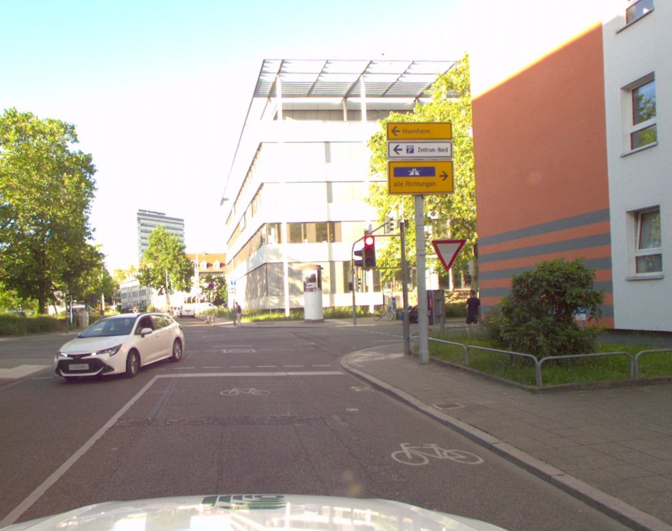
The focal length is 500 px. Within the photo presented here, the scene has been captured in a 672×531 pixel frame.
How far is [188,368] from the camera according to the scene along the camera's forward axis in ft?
39.0

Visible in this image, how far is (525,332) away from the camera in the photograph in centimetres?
983

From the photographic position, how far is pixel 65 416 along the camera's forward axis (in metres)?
6.75

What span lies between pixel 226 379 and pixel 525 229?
1042 centimetres

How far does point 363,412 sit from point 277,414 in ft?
4.19

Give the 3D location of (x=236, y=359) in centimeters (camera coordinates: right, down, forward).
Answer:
(-284, 259, 1361)

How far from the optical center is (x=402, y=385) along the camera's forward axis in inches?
363

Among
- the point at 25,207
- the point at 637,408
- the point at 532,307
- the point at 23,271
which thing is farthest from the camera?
the point at 23,271

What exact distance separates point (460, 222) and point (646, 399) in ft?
107

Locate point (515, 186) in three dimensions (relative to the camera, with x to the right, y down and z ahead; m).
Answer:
(5.14, -2.26, 16.75)

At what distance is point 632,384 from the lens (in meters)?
8.42

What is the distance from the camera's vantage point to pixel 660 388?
26.8ft

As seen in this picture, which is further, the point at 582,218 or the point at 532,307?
the point at 582,218

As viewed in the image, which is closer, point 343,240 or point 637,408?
point 637,408

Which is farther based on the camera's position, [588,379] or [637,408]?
[588,379]

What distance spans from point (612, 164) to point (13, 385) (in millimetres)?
14768

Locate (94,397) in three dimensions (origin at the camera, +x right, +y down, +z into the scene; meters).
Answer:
(-4.34, 2.33, 8.26)

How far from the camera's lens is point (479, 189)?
1847 cm

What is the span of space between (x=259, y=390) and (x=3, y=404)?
4582mm

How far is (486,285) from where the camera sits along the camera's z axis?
18.1 m

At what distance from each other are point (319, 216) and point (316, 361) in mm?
35806

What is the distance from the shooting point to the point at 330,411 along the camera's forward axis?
7292mm

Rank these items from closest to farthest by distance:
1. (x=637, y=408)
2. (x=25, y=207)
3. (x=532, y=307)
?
(x=637, y=408)
(x=532, y=307)
(x=25, y=207)
